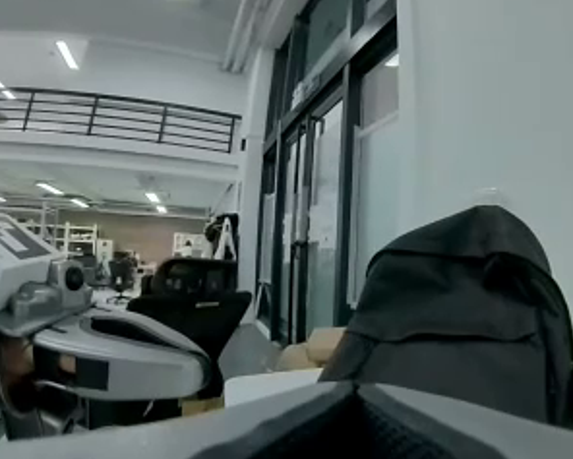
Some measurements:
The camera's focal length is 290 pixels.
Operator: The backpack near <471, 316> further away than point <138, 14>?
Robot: no
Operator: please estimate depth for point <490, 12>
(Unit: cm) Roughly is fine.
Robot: roughly 72 centimetres
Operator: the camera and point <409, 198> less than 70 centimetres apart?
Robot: no
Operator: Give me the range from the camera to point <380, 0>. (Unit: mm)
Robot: roughly 2129 millimetres
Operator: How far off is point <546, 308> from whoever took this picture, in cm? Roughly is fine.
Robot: roughly 19 centimetres
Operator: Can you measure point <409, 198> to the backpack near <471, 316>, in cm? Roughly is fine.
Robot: roughly 83 centimetres
